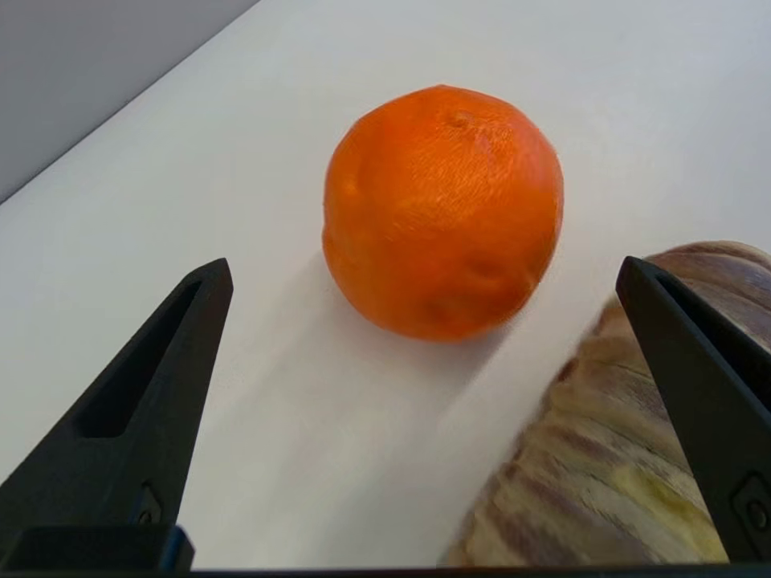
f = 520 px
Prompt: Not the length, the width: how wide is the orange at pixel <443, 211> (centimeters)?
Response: ~6.8 centimeters

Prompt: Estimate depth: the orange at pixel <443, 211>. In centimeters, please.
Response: ~13.2 centimeters

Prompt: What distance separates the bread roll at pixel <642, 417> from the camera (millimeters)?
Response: ~142 millimeters

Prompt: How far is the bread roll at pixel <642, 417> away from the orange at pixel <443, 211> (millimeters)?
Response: ~79 millimeters

